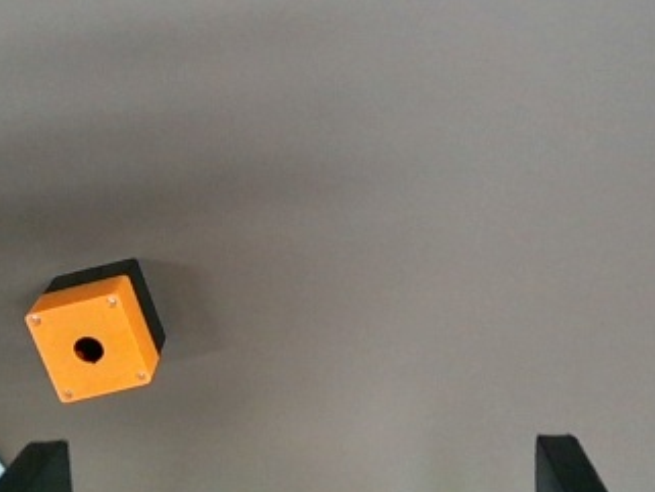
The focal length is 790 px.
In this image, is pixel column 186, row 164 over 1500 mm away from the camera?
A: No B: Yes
A
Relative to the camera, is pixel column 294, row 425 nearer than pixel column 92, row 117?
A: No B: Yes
A
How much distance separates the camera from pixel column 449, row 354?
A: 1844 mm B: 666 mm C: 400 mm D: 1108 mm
B
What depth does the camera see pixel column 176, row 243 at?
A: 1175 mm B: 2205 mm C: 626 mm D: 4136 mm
C
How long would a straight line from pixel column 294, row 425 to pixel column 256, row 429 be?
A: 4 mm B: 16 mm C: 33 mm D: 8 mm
C
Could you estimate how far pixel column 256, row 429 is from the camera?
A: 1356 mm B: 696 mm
B
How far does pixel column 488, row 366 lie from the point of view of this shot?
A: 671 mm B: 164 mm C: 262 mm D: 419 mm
A
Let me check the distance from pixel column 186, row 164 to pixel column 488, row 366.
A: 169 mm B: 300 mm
B
